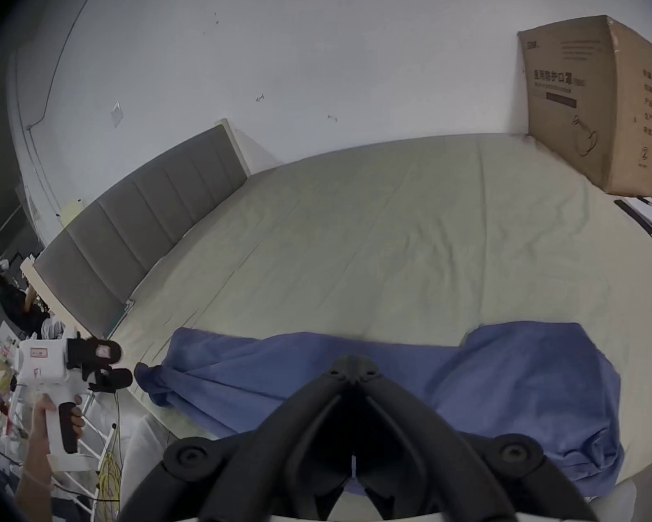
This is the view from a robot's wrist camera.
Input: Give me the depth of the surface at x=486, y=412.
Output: It's 15.8 centimetres away.
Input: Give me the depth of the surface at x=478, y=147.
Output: It's 64.7 centimetres away.
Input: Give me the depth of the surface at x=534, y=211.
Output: It's 33.3 centimetres away.
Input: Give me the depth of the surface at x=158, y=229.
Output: It's 77.8 centimetres away.
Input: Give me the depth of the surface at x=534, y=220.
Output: It's 31.7 centimetres away.
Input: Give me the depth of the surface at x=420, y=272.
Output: It's 33.2 centimetres away.
